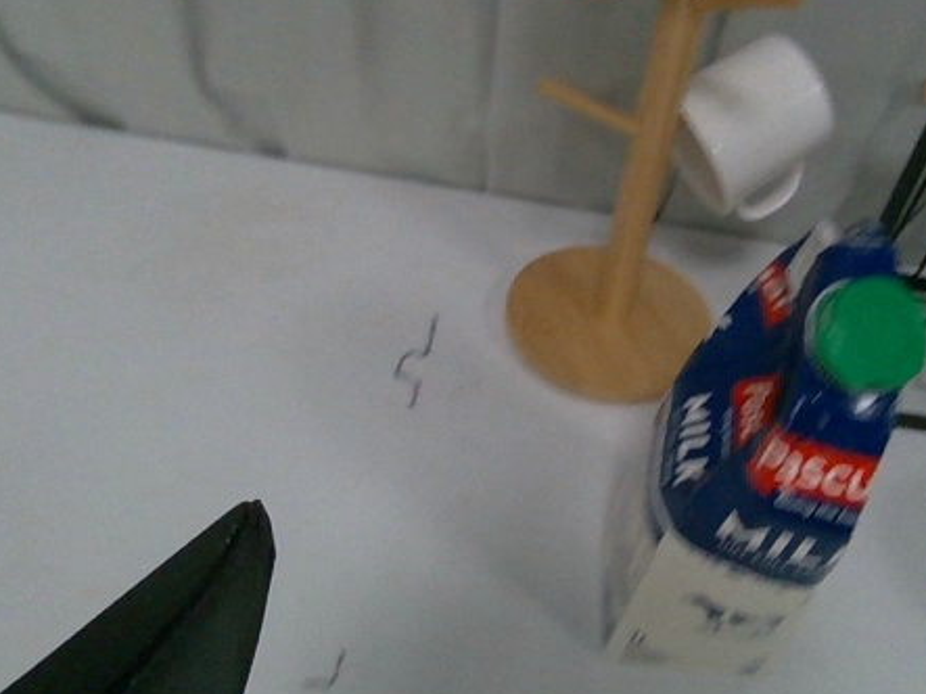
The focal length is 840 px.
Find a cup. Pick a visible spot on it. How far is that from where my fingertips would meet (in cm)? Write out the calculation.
Where the fingertips would meet: pixel (595, 510), depth: about 10.2 cm
Cup: pixel (757, 111), depth: about 40.2 cm
Ahead = object depth - fingertip depth = 40.2 - 10.2 = 30.0 cm
Right of the fingertips: about 10.5 cm
Down from the fingertips: about -12.9 cm
Total distance = sqrt(ahead^2 + right^2 + down^2) = sqrt(30.0^2 + 10.5^2 + (-12.9)^2) = 34.3 cm
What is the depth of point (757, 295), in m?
0.305
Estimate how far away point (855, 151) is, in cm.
50.2
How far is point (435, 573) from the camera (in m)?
0.388
